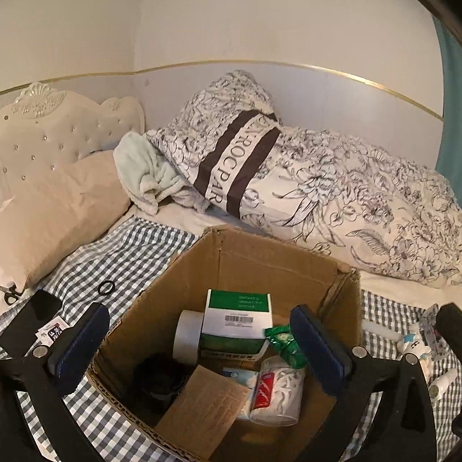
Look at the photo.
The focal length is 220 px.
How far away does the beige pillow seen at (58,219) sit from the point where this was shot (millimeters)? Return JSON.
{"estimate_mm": 457}
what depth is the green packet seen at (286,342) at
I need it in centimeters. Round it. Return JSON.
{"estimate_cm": 23}
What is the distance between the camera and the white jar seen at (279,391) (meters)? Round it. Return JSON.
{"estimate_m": 0.21}
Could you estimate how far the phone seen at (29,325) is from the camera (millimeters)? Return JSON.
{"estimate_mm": 309}
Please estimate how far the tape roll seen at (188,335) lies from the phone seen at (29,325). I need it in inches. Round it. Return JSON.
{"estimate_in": 13}
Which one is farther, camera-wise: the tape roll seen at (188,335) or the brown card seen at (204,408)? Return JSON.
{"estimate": "tape roll"}
